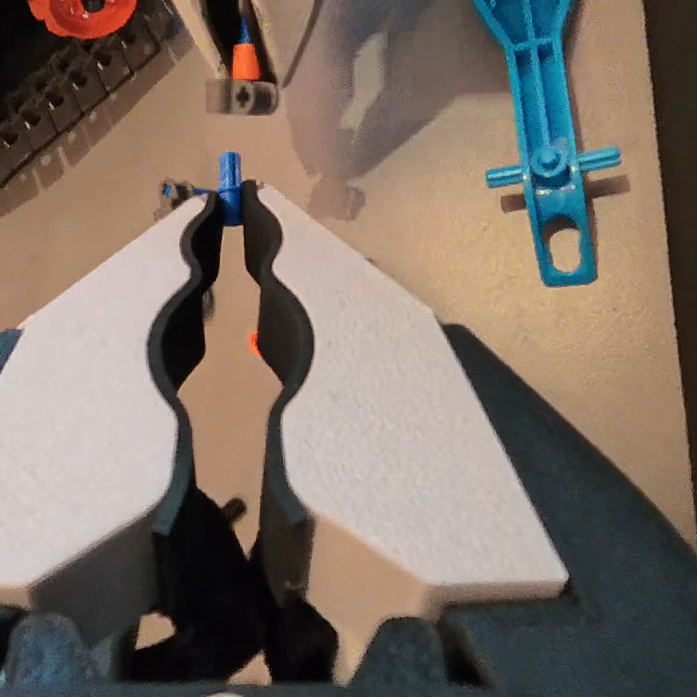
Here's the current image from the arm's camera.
> What's the depth to the spot at <448, 575>, in inches?
2.7 in
> Give me the direct distance from the spot at <92, 66> to the spot at <497, 235>. (Unit: inches)
6.1 in
> What's the depth to the spot at <620, 235>, in inches?
6.7 in
> depth from camera for the spot at <411, 212>
(Unit: inches)
7.4 in
> Report the point-to-point distance between the spot at <411, 212> and the spot at <92, 241>. (Unit: inches)
4.4 in
> How far away from the viewer does the spot at <497, 235> sit, in inches?
7.0 in
> How much distance separates the camera from the spot at <57, 50>, in inches?
9.2 in
